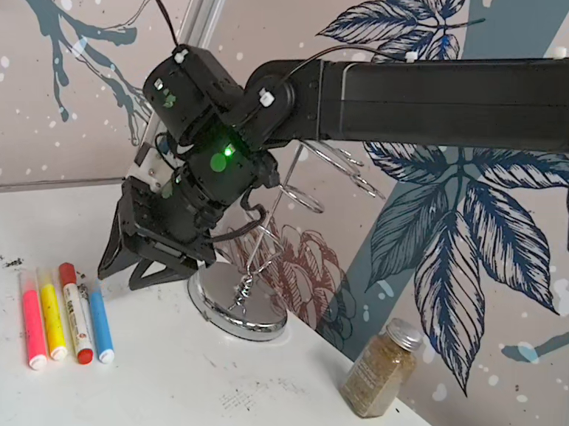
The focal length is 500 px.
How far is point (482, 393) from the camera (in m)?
0.696
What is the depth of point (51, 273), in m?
0.591
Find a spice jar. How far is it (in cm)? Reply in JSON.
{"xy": [383, 367], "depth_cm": 59.8}
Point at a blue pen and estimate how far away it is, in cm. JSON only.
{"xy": [102, 320], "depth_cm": 53.9}
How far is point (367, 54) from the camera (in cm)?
71.7
